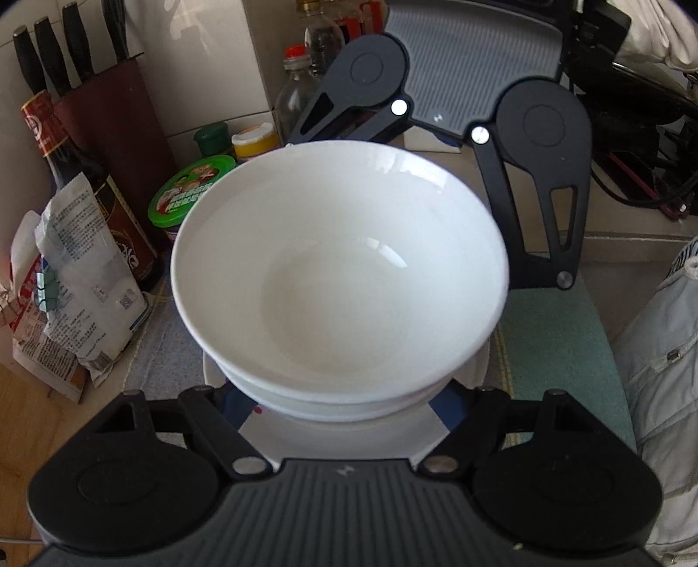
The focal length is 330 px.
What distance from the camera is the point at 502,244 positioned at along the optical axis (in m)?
0.091

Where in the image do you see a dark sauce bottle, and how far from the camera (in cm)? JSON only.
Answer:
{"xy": [87, 174], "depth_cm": 21.2}

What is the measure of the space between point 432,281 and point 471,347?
0.055 m

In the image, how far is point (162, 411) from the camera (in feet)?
0.270

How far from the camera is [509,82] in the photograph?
0.096 metres

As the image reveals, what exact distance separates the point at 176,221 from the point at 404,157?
21.8 cm

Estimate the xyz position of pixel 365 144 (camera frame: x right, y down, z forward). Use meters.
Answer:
(0.009, -0.063, 0.128)

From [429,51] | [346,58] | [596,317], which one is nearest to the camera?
[429,51]

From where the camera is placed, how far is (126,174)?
0.267 metres

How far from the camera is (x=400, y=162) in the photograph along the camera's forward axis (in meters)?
0.125

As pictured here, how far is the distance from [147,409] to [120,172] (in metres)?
0.298

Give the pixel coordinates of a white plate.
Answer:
(340, 441)

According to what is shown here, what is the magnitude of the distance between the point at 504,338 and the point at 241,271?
7.25 inches

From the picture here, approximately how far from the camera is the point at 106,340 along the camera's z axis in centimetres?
23.7

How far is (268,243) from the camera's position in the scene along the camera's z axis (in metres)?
0.138

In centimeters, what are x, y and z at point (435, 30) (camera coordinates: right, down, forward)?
(3.9, -11.2, 10.1)

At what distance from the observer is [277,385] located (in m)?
0.075

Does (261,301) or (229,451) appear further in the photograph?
(261,301)

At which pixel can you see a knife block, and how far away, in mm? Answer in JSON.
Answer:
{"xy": [117, 100], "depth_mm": 231}

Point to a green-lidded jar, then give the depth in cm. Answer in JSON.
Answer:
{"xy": [188, 192], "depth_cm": 27.4}

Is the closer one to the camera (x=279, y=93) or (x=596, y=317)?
(x=596, y=317)
